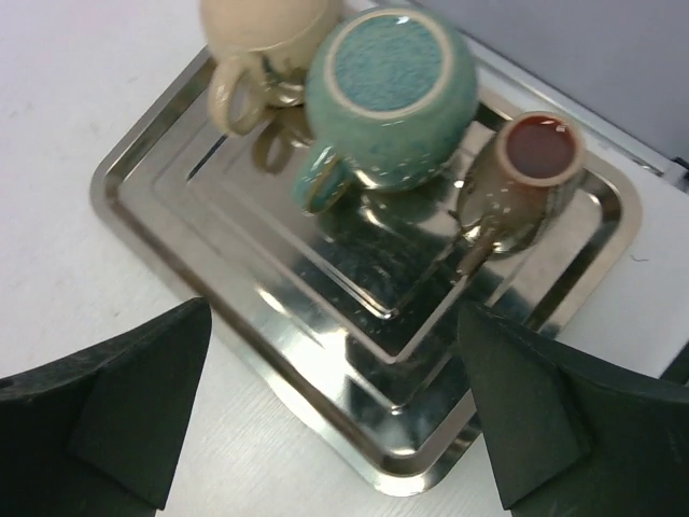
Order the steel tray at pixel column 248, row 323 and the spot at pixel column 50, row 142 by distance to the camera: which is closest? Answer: The steel tray at pixel column 248, row 323 is in front.
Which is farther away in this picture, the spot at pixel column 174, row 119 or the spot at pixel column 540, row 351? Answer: My answer is the spot at pixel column 174, row 119.
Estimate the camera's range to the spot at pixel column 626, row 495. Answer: It's roughly 6.7 cm from the lens.
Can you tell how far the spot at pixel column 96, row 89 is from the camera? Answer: The spot at pixel column 96, row 89 sits about 38.2 cm away.
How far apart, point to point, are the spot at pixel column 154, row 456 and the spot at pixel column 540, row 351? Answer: The distance is about 9.6 cm.
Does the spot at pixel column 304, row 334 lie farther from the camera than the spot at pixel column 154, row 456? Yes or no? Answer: yes
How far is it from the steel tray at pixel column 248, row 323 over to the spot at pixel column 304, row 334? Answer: It comes to 4.2 cm.
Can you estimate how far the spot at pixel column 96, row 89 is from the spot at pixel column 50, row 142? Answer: 6.3 cm
